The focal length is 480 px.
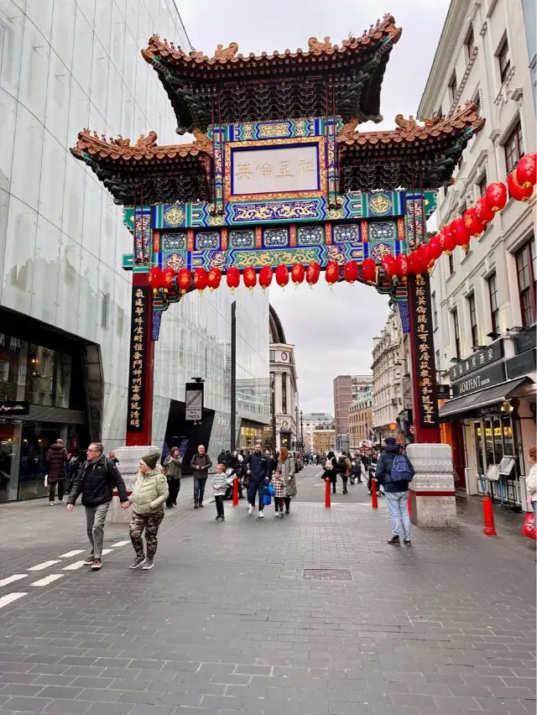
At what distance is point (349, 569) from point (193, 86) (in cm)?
1175

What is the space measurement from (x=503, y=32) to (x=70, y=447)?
66.9 feet

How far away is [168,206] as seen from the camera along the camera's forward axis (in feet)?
41.7

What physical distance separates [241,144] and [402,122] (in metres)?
4.04

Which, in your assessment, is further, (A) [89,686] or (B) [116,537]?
(B) [116,537]

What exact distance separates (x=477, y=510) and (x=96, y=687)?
12.2 meters

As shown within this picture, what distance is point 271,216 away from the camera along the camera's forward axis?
12273 millimetres

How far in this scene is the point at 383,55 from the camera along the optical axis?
12.1m

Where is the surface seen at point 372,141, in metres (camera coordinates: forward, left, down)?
(11.54, -2.47, -5.15)

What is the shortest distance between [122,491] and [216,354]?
30467mm

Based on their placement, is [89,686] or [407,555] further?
[407,555]

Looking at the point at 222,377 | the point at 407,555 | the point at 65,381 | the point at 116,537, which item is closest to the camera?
the point at 407,555

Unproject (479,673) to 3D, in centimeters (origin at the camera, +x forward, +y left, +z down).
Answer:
(404, -176, 264)

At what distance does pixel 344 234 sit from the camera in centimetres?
1220

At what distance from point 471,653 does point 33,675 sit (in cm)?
382

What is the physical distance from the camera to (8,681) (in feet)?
12.8

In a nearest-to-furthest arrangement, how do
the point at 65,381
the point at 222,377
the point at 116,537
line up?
the point at 116,537 < the point at 65,381 < the point at 222,377

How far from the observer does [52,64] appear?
1666cm

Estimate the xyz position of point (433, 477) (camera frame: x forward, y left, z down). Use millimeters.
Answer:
(10867, -3703, 2686)

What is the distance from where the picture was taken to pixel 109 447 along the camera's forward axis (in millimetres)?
19906

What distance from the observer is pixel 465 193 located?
17688mm

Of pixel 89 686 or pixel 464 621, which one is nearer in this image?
pixel 89 686

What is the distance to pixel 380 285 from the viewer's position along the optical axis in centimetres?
1211
